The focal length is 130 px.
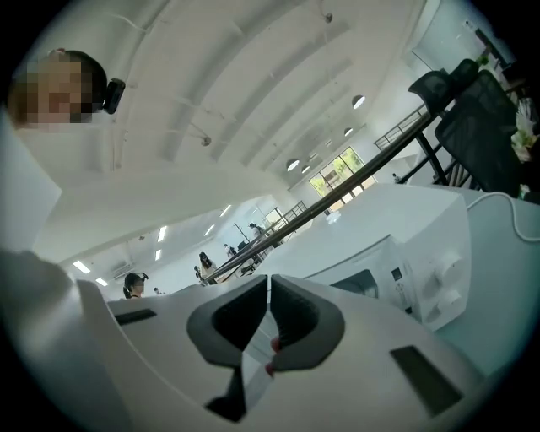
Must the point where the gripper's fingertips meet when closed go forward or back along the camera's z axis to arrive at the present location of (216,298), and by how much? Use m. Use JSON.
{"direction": "back", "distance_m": 0.043}

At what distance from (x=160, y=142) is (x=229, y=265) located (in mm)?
2723

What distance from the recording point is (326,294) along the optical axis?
6.6cm

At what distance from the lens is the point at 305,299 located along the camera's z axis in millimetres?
66

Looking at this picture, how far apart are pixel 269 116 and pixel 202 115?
2.036m

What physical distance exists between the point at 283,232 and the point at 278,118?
4100 mm

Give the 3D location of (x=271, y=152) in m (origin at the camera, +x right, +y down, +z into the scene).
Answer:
(0.034, -2.475, 4.861)

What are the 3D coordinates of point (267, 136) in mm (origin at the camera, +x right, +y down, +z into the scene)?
(-116, -2664, 4005)

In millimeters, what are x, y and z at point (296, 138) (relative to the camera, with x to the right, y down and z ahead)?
(1049, -3000, 4642)

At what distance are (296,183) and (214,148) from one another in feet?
13.210

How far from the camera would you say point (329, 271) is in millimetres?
162

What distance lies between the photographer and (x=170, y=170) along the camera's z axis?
2.525 m

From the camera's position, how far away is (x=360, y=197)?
31.0 cm

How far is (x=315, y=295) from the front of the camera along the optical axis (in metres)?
0.066

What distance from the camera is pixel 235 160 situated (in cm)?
427.8

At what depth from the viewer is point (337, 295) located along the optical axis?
63 millimetres

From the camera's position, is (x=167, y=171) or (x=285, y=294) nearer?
(x=285, y=294)

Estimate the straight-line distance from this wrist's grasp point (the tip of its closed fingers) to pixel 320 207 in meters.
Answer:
0.819

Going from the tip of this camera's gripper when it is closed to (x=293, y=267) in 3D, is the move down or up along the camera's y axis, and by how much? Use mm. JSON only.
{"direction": "down", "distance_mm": 52}

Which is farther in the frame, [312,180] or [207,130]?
[312,180]

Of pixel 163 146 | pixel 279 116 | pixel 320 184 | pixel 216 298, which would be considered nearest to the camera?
pixel 216 298

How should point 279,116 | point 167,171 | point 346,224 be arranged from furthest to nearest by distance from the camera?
1. point 279,116
2. point 167,171
3. point 346,224

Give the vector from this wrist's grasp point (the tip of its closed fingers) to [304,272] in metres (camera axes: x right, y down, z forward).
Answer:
(0.061, 0.043, 0.084)

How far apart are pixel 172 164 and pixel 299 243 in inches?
138.39

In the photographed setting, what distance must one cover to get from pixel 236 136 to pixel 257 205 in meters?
2.977

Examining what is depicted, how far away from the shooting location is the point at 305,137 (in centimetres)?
491.1

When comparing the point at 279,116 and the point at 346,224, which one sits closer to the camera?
the point at 346,224
